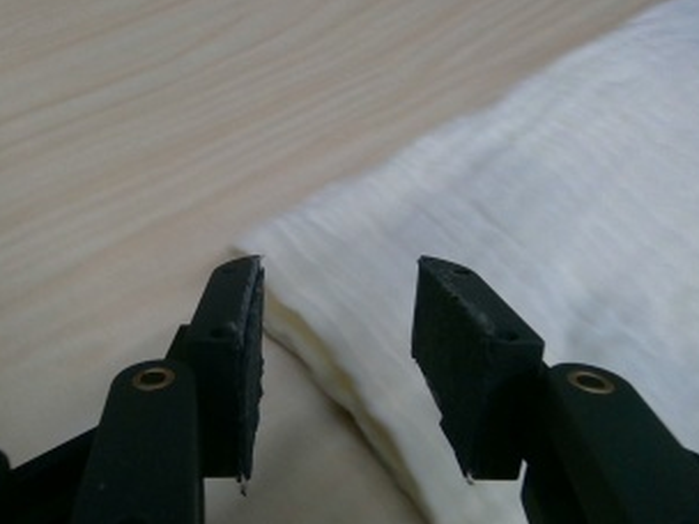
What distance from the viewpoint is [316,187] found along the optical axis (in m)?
0.181

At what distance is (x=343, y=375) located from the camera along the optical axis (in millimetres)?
144

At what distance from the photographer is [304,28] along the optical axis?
23.1cm

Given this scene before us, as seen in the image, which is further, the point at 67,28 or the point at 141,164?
the point at 67,28

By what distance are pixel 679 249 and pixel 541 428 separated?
0.138 metres

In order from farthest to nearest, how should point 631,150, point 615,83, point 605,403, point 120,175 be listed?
1. point 615,83
2. point 631,150
3. point 120,175
4. point 605,403

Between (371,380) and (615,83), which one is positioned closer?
(371,380)

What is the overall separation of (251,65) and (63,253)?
0.114m

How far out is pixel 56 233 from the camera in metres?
0.160

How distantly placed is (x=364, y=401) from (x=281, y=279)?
0.151 feet

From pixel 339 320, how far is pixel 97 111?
132 millimetres

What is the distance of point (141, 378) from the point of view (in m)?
0.066

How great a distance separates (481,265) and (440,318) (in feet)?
0.264

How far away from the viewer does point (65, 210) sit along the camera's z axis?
0.542 ft

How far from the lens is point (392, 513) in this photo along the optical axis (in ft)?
0.415

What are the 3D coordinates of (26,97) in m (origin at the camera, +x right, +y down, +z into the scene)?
(-0.134, -0.068, 0.193)

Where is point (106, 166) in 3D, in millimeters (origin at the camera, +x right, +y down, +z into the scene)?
(-90, -36, 177)

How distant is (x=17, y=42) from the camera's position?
0.212 m

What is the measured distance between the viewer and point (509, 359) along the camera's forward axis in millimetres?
75

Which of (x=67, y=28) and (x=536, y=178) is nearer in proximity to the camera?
(x=536, y=178)

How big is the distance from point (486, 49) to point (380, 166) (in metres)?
0.090

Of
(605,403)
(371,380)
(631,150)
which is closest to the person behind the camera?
(605,403)

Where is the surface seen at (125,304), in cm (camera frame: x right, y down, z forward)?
(-7.0, 1.3, 14.9)
